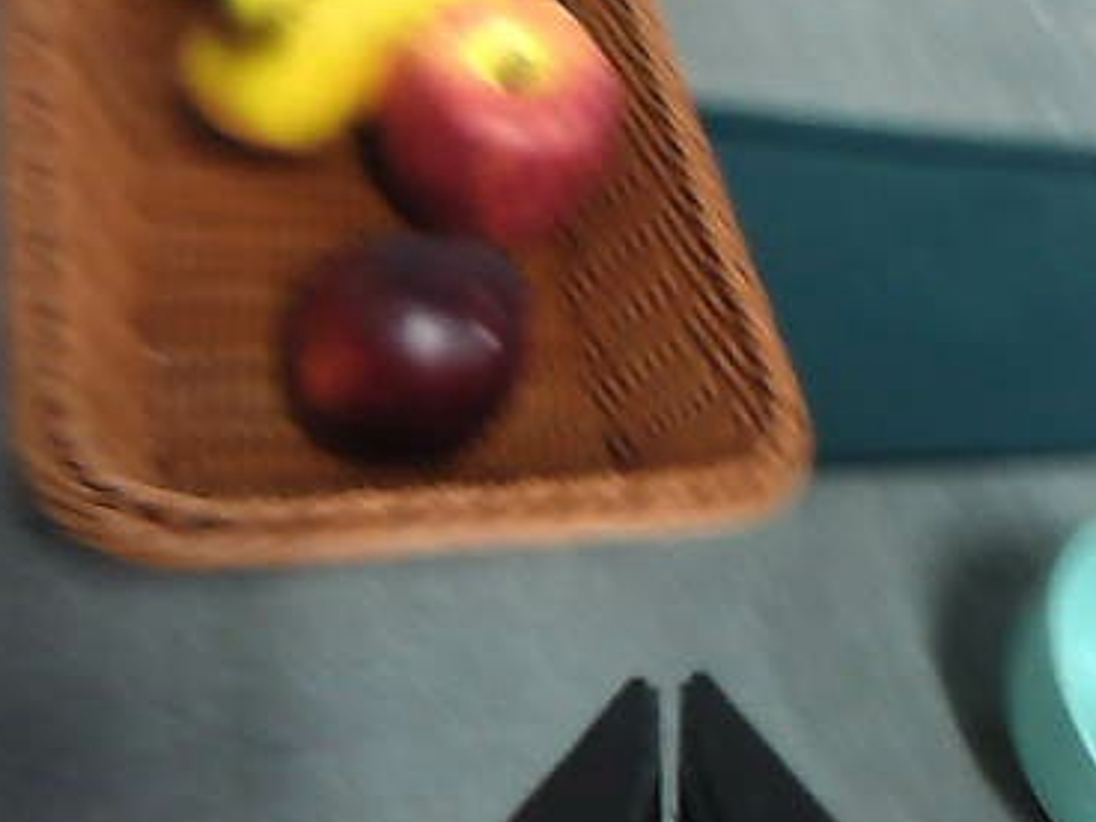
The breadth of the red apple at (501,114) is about 7.5 cm.
